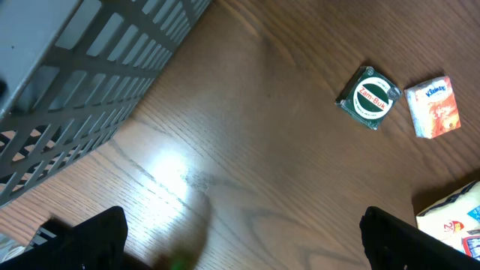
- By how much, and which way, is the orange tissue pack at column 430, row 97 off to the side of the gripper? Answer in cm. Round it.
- That's 25 cm right.
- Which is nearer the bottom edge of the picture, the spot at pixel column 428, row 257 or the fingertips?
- The spot at pixel column 428, row 257 is nearer the bottom of the picture than the fingertips.
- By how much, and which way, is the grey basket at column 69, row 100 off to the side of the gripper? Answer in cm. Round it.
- That's 10 cm left.
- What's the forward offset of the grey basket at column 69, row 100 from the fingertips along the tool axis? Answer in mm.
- About 71 mm, forward only.
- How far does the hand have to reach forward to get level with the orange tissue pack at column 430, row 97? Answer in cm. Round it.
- About 24 cm, forward only.
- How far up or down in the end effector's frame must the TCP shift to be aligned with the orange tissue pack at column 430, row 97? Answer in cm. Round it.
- It's 2 cm down.
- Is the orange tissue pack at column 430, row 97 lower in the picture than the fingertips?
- No.
